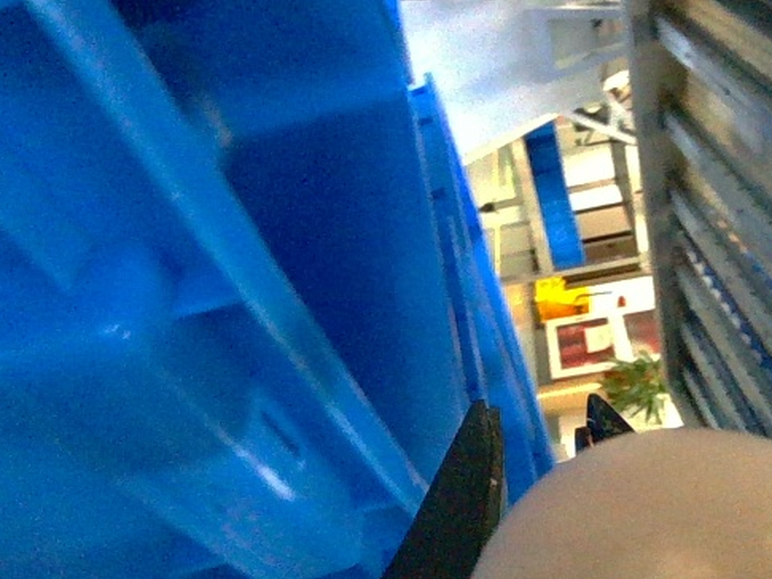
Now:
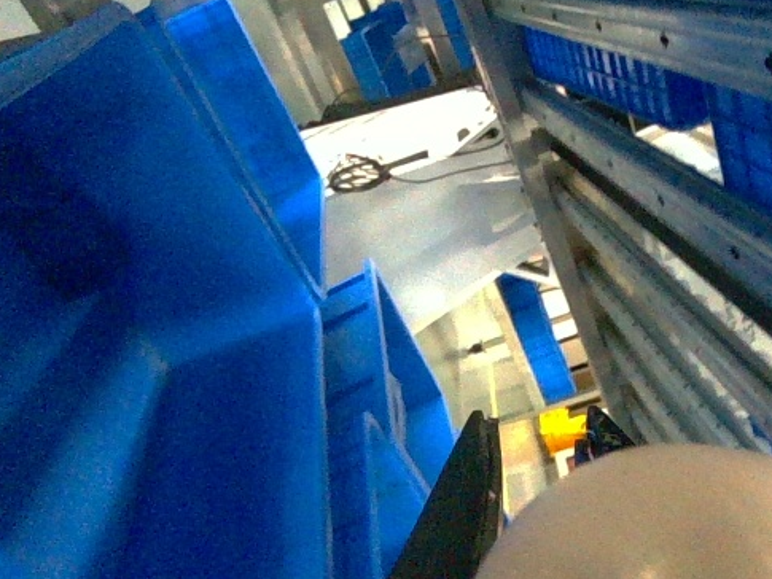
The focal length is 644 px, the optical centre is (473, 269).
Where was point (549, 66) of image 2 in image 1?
out of view
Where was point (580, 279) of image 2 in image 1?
[659, 124]
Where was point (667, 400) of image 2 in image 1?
[746, 262]
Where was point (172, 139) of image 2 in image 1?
out of view
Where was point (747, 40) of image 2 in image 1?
out of view
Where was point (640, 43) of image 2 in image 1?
out of view
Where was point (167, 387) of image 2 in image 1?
[232, 161]
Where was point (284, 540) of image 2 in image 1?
[405, 331]
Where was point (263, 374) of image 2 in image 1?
[352, 155]
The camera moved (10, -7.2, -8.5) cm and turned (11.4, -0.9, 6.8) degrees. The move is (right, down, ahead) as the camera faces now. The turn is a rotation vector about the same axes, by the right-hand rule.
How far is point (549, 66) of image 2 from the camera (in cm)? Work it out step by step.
In image 1: out of view, so can't triangulate
Depth by eye ~ 85.3 cm
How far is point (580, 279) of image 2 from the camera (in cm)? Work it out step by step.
In image 1: (659, 124)
Lens distortion: small
Corrected for the turn = (659, 124) rotated by (-11.4, 0.9, -6.8) degrees = (654, 233)
Disparity in x = 654 - 580 = 74 px
Pixels from centre = 654 - 473 = 181 px
Depth = (focal length * move right - pixels from centre * move ahead) / disparity = (644 * 10 - 181 * (-8.5)) / 74 = (6440 - (-1538.5)) / 74 = 7978.5 / 74 = 107.8 cm
